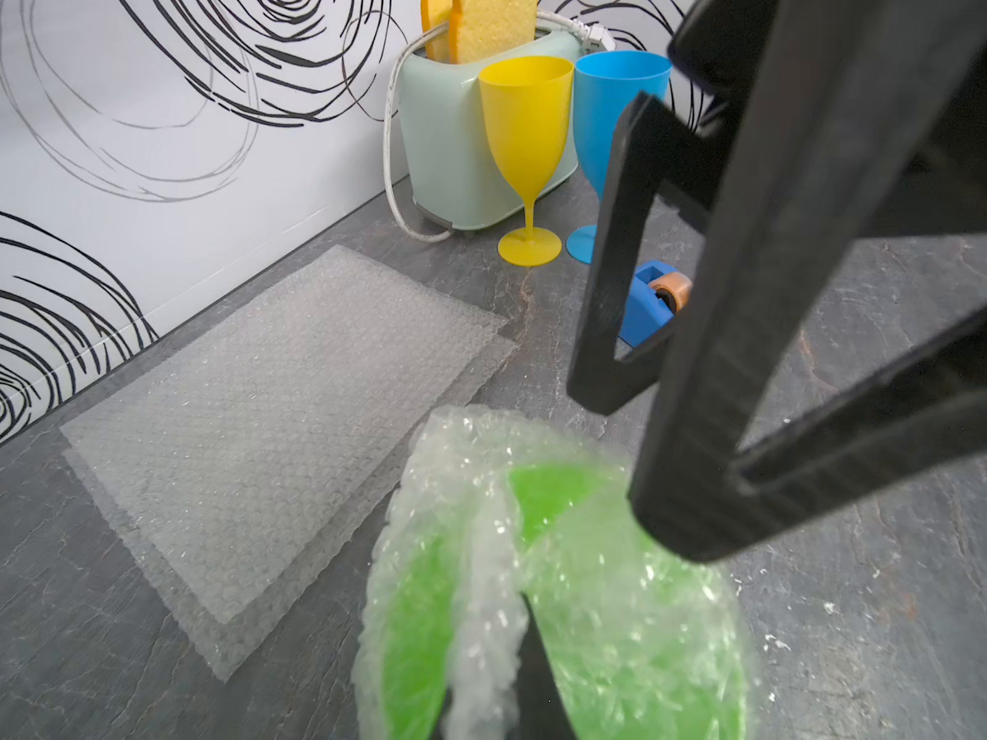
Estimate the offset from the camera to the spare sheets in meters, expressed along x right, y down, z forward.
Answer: (-0.189, 0.035, 0.342)
